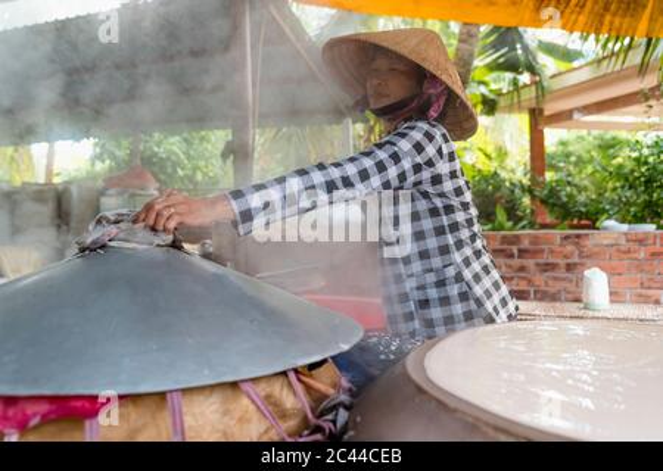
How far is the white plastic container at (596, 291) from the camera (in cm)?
396.1
